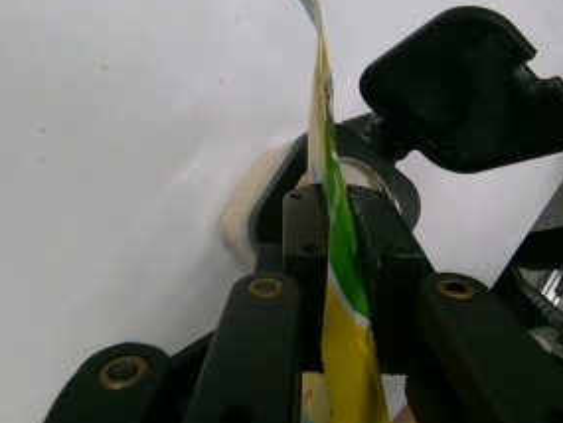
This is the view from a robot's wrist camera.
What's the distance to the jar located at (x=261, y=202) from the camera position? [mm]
196mm.
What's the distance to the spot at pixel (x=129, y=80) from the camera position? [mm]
248mm.
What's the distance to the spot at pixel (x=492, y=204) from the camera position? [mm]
343mm.
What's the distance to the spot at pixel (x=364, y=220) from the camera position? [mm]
94mm.
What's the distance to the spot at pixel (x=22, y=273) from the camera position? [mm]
228mm.
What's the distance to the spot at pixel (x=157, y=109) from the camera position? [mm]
253mm.
